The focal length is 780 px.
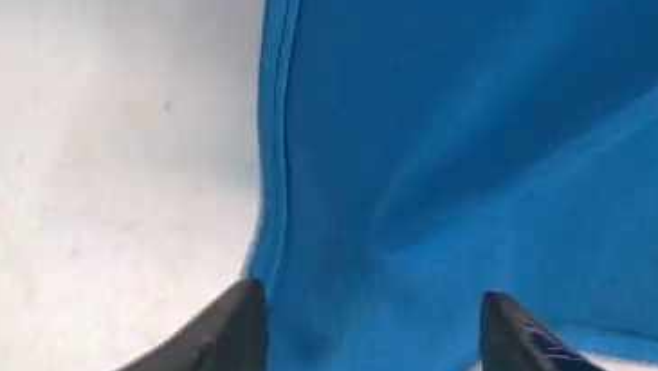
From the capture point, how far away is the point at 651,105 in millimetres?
225

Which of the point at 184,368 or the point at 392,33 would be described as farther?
the point at 392,33

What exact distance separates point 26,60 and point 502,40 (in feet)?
0.434

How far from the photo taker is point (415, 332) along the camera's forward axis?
0.239 meters

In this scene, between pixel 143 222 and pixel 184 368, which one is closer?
pixel 184 368

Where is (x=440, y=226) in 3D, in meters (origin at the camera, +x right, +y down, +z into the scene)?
(0.034, 0.012, 0.232)

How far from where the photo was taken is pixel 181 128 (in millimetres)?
224

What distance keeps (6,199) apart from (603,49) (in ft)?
0.581

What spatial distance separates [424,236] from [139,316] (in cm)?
8.9

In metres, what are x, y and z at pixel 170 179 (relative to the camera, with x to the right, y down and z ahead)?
(-0.045, -0.002, 0.227)

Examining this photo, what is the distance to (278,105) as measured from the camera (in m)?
0.223

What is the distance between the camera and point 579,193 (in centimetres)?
23.0

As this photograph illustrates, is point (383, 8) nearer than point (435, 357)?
Yes

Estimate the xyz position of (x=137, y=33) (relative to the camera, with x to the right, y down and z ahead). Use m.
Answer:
(-0.052, -0.042, 0.218)

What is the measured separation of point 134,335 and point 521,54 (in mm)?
142

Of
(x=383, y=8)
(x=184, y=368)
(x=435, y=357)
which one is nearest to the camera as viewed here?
(x=184, y=368)

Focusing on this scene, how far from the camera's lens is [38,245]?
0.231 m

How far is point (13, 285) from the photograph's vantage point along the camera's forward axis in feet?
0.765

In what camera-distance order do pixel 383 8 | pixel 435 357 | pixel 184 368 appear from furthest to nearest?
pixel 435 357 → pixel 383 8 → pixel 184 368

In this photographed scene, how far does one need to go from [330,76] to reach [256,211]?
0.045 meters

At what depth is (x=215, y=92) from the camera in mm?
222

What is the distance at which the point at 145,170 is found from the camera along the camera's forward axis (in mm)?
226
